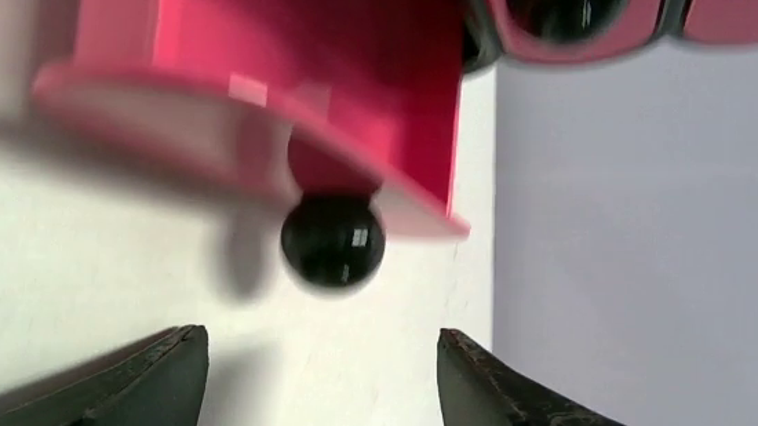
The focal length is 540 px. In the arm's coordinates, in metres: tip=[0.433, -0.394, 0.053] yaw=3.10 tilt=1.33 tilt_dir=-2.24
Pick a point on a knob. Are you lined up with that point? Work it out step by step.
Knob: at (331, 235)
Going straight down, the gripper lands at: (216, 334)
Offset right in the picture ≈ 0.002 m
Offset up in the picture ≈ 0.029 m
Picture right, in the arm's axes = (cos(yaw), sin(yaw)) = (cos(3.10), sin(3.10)) = (-0.999, 0.042)
Picture up, in the arm's axes = (-sin(yaw), cos(yaw)) = (-0.042, -0.999)
Move = offset right * picture right + offset up * picture up = 0.002 * (-0.999, 0.042) + 0.029 * (-0.042, -0.999) = (-0.003, -0.029) m
Goal = tip + move = (0.433, -0.394) + (-0.003, -0.029) = (0.430, -0.423) m
Length of the move = sqrt((-0.003)^2 + (-0.029)^2) = 0.029 m
Lined up (within 0.02 m)? 0.029 >= 0.02, so no
